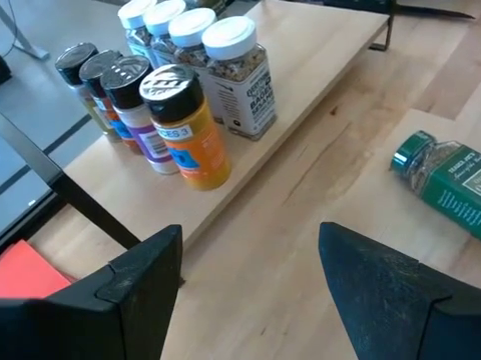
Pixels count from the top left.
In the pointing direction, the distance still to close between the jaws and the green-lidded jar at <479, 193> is 13 cm.
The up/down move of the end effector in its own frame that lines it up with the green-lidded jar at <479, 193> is 3 cm down.
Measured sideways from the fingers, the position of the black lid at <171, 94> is 4 cm left.
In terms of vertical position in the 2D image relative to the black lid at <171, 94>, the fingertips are further down.
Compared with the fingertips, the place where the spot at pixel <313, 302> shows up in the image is lower.
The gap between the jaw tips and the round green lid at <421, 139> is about 25 cm.
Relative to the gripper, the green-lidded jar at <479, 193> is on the right.
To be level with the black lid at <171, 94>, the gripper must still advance 14 cm.
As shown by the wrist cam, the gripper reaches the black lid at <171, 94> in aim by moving up.
